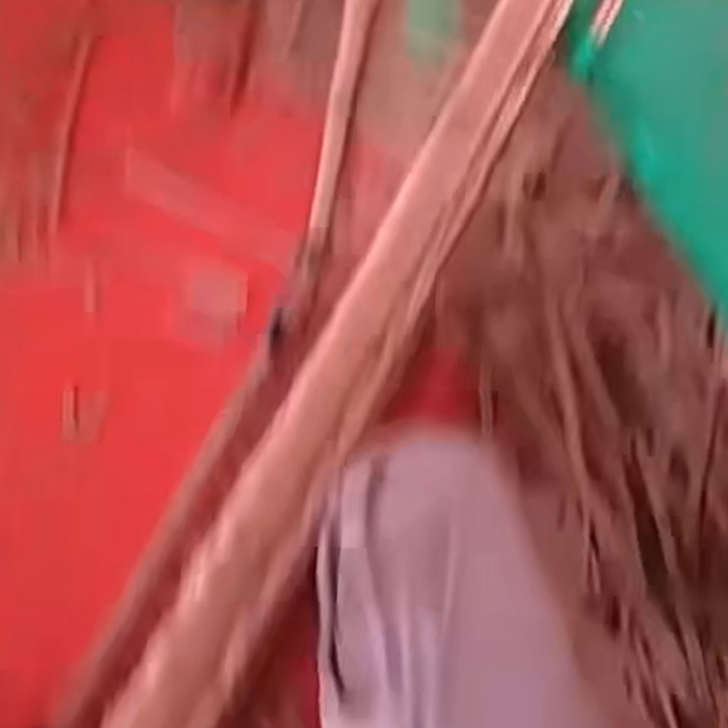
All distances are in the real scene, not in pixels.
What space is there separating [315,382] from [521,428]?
0.660 m

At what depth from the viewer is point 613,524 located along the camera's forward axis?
38.11 inches

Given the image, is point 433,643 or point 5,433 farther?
point 5,433

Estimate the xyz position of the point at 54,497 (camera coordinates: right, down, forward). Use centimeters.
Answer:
(-30.8, 13.3, 100.4)

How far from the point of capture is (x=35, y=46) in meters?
1.232

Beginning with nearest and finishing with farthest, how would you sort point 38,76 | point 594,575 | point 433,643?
point 433,643 → point 594,575 → point 38,76

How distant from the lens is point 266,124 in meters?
1.158

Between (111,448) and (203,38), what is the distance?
510mm

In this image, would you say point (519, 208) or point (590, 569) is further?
point (519, 208)

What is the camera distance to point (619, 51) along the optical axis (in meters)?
0.653

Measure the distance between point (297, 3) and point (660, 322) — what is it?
0.560m

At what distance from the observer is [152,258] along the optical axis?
111.1 centimetres

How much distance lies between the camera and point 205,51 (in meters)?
1.207

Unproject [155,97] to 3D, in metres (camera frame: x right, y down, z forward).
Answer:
(-0.241, -0.308, 1.184)

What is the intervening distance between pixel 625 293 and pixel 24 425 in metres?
0.627

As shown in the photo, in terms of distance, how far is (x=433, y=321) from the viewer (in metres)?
1.031

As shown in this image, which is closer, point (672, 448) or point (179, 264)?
point (672, 448)

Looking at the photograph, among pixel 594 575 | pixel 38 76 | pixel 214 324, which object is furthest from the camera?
pixel 38 76

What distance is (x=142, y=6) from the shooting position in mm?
1236

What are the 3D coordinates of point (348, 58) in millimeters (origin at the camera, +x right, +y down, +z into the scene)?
(-11, -212, 717)

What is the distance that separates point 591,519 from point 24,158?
0.738m

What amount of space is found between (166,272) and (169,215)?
71 millimetres

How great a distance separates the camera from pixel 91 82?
119.7 centimetres
